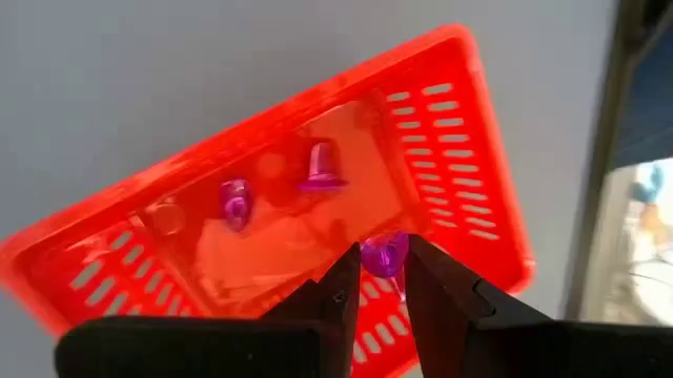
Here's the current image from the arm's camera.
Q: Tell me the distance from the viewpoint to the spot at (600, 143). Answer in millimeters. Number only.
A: 219
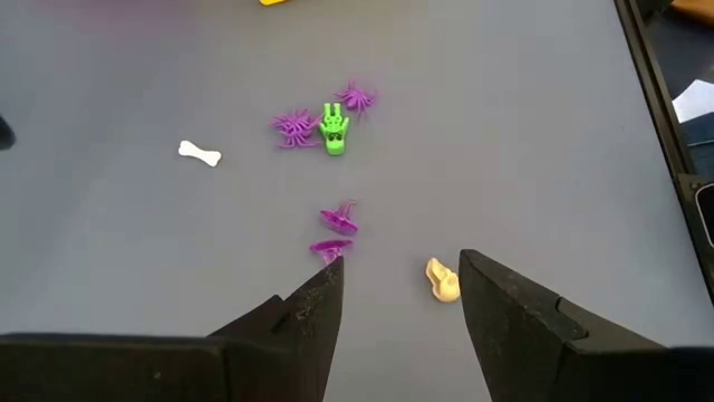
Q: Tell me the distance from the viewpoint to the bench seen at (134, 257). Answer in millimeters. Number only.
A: 193
